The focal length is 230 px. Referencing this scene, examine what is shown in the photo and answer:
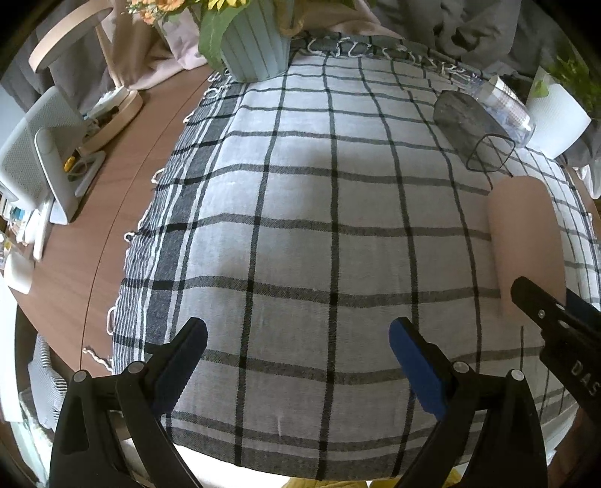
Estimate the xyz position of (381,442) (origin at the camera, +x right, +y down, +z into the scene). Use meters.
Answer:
(0.057, 0.130, 0.112)

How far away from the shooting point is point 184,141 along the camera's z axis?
231mm

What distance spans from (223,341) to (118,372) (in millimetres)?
119

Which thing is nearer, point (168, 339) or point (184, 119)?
point (168, 339)

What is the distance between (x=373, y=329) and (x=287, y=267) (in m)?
0.07

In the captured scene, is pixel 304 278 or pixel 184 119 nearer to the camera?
pixel 304 278

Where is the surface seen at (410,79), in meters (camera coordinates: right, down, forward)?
(0.186, -0.291, 0.265)

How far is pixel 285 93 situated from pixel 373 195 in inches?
7.64

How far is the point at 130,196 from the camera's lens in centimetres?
21.5

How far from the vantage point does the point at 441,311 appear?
143mm

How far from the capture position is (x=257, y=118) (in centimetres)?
23.0

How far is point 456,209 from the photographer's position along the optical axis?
0.564 feet

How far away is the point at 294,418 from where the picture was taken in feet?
0.41

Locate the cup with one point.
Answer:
(526, 248)

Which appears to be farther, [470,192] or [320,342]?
[470,192]

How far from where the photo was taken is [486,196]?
0.17m

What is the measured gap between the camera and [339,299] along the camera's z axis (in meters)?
0.15

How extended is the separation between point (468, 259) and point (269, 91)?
12.05 inches
